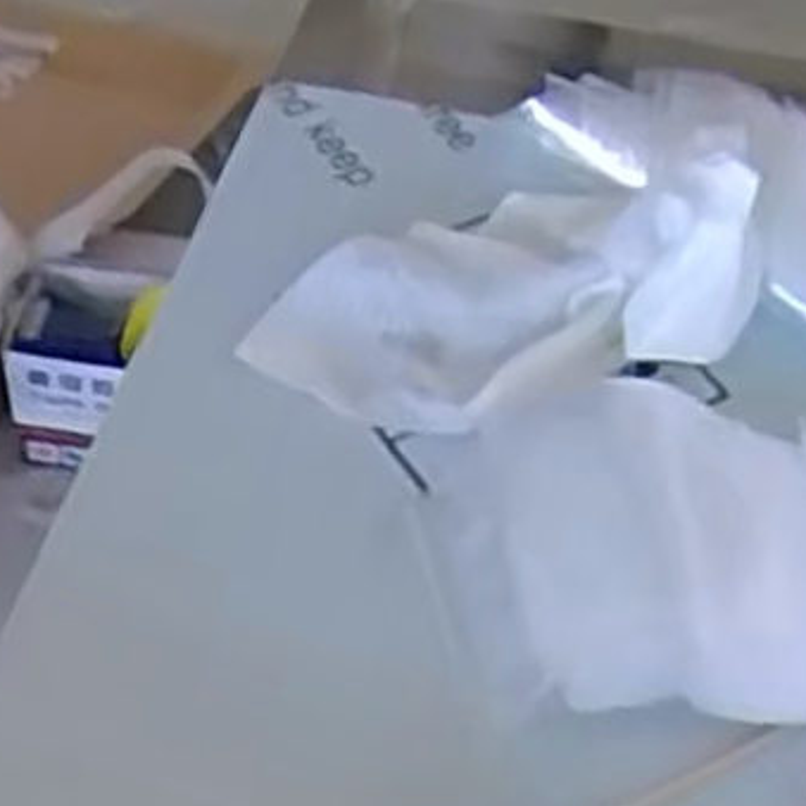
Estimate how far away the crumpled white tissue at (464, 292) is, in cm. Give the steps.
Edges: (235, 355), (752, 213)
Actual size: about 14.3 cm
Size in pixels = sqrt((752 - 235)^2 + (355 - 213)^2) = 536 px
Focal length: about 1620 px
Depth = focal length * actual size / size in pixels = 1620 * 14.3 / 536 = 43.2 cm
